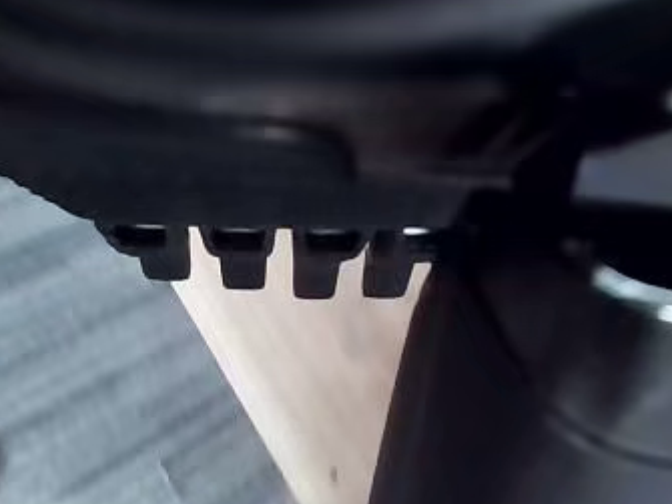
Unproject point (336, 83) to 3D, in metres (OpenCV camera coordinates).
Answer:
(0.000, -0.013, 0.049)

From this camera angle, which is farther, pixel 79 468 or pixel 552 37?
pixel 79 468

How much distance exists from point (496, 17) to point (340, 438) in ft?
1.960

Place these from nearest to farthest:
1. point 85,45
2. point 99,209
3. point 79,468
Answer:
point 85,45
point 99,209
point 79,468

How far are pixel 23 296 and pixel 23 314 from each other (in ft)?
0.058

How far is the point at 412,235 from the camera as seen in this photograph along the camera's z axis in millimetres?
98

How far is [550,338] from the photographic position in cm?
4.3

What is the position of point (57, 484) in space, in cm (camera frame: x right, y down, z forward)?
(-25.5, 21.0, 49.8)

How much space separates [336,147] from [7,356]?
0.564 meters

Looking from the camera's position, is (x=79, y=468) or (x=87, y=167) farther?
(x=79, y=468)

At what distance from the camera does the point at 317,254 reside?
10.5 cm

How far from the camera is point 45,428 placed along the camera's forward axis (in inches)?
20.08

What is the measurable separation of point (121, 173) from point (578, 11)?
43 millimetres

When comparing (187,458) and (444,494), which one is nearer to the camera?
(444,494)

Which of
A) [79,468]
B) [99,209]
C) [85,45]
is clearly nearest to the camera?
[85,45]

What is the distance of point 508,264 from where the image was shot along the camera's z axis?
0.154 feet

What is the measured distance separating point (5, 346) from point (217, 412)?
0.216 metres

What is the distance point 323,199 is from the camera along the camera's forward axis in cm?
6.5

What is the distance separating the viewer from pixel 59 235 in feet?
1.917

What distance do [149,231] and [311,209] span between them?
45mm

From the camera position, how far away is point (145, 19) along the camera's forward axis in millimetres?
45

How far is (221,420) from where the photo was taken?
0.606 metres

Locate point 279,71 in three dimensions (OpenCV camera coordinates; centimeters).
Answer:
(-0.4, -1.3, 4.8)
